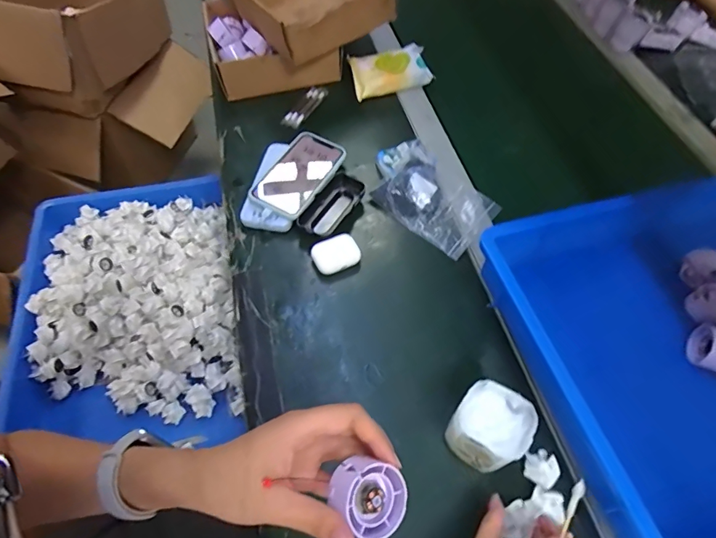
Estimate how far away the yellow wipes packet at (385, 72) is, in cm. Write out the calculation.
Endpoints: (354, 87), (429, 69)
Real size ≈ 13.4 cm
Apparent size = √((429 - 354)² + (87 - 69)²) = 77 px
Focal length ≈ 440 px
Distance = focal length × real size / apparent size = 440 × 13.4 / 77 = 76.6 cm
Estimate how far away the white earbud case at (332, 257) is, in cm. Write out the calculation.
Endpoints: (314, 263), (357, 245)
Real size ≈ 6.1 cm
Apparent size = √((357 - 314)² + (263 - 245)²) = 47 px
Distance = focal length × real size / apparent size = 440 × 6.1 / 47 = 57.1 cm
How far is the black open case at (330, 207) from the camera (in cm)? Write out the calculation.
Endpoints: (356, 178), (307, 232)
Real size ≈ 10.0 cm
Apparent size = √((356 - 307)² + (232 - 178)²) = 73 px
Distance = focal length × real size / apparent size = 440 × 10.0 / 73 = 60.3 cm
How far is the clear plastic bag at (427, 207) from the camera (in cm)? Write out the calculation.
Endpoints: (376, 155), (479, 236)
Real size ≈ 18.5 cm
Apparent size = √((479 - 376)² + (236 - 155)²) = 131 px
Distance = focal length × real size / apparent size = 440 × 18.5 / 131 = 62.1 cm
